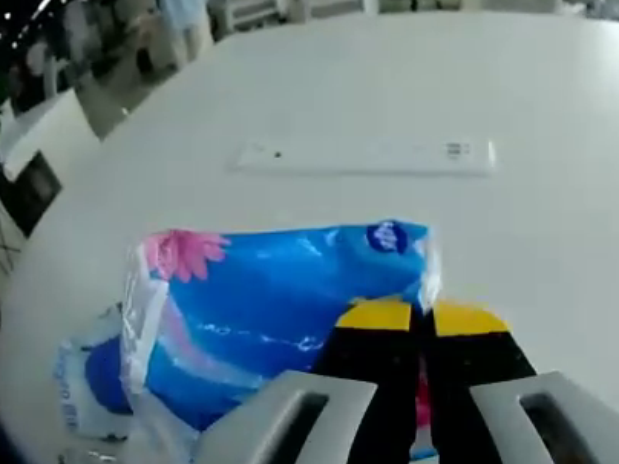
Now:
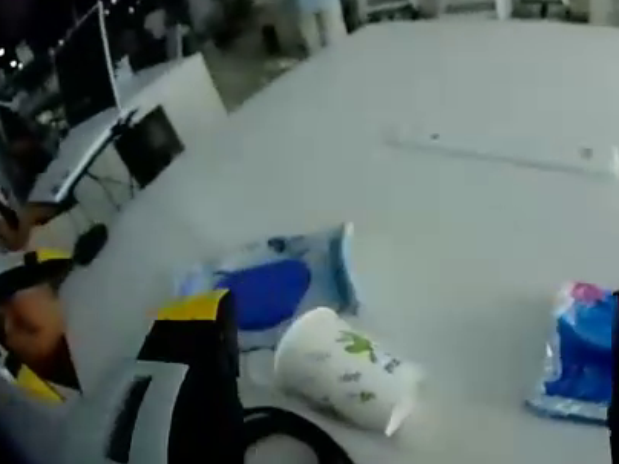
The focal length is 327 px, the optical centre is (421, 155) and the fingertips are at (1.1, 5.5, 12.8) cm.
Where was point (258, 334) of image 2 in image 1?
[130, 418]
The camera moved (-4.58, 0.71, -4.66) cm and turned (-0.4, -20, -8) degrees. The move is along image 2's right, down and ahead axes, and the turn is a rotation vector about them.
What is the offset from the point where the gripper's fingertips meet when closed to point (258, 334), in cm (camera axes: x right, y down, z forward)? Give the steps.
Match in image 1: (130, 418)
Lens distortion: too large to triangulate
Estimated depth ≈ 22.8 cm
Right of the camera ≈ -14.3 cm
Down from the camera ≈ 15.7 cm
From the fingertips = (right, down, depth) − fingertips = (-14.3, 15.7, 22.8) − (1.1, 5.5, 12.8) = (-15.4, 10.2, 10.0) cm
If I closed now, would that point be between the fingertips? no
